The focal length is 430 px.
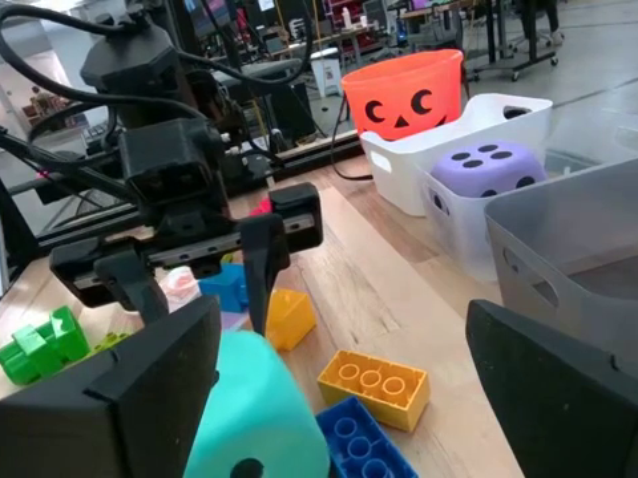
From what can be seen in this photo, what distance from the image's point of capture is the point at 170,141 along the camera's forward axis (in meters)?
0.258

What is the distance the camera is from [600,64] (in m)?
3.886

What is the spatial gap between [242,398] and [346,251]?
30.3 cm

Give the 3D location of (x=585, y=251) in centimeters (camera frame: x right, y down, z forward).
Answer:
(21.2, 1.0, 34.9)

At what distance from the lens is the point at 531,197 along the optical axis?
321mm

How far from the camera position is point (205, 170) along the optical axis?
0.267 metres

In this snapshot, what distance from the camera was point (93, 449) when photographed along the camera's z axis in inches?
2.12

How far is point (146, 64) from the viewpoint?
0.887ft

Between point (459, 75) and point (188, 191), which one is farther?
point (459, 75)

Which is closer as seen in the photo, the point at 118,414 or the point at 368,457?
the point at 118,414

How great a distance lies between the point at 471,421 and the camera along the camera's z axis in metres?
0.257

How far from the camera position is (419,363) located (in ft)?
1.010

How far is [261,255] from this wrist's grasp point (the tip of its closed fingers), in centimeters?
17.5

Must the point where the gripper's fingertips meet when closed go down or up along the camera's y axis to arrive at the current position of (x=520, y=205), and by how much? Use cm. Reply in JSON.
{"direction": "up", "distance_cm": 4.4}

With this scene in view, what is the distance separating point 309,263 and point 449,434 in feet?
0.817

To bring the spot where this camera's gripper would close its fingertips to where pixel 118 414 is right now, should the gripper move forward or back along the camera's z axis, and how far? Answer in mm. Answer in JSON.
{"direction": "back", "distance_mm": 50}

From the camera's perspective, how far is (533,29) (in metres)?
4.424

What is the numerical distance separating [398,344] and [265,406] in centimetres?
17.1

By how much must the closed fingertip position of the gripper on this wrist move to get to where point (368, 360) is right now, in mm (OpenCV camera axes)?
(26, 62, 180)

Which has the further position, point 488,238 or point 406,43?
point 406,43

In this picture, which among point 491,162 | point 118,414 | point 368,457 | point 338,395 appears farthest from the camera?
point 491,162

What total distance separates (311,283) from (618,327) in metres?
0.268

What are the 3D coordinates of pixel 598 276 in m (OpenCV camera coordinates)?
(0.218, 0.030, 0.342)

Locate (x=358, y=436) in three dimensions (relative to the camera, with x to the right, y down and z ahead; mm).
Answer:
(22, 110, 240)

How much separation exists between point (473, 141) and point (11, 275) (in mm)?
667

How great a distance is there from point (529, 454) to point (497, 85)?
4.573 m

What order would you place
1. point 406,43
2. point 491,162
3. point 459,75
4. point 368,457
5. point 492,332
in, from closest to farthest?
point 492,332, point 368,457, point 491,162, point 459,75, point 406,43
